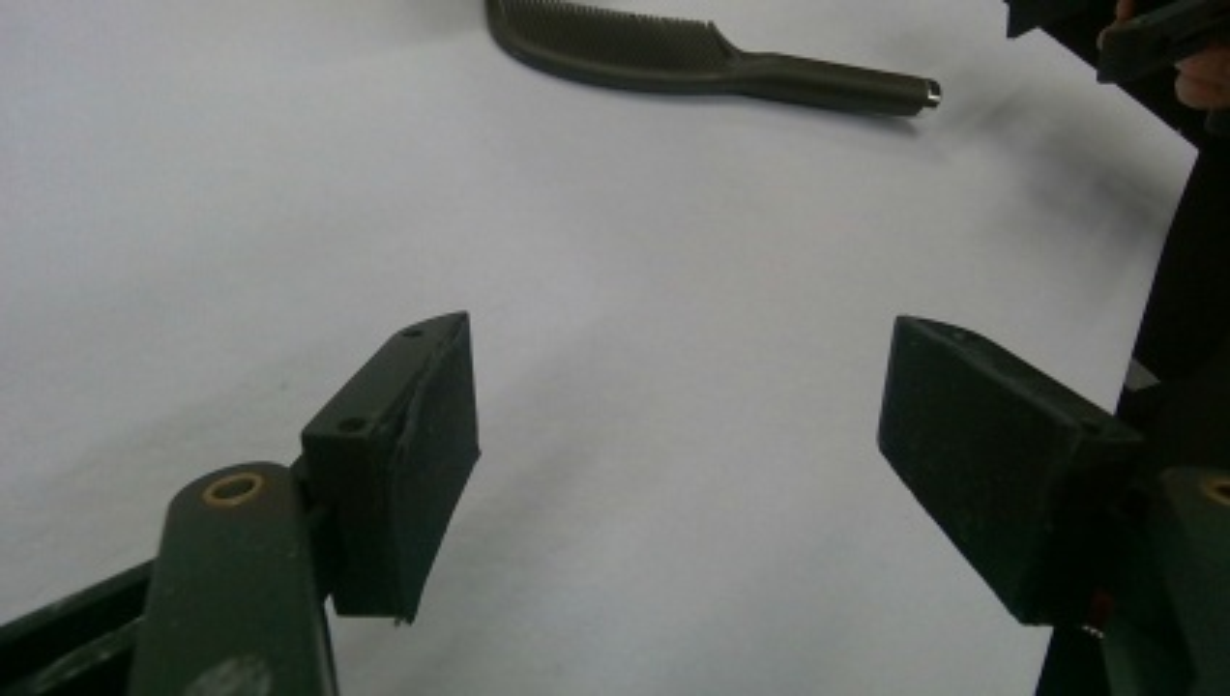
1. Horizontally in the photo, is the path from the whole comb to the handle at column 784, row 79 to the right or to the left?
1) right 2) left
1
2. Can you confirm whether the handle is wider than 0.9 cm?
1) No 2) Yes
2
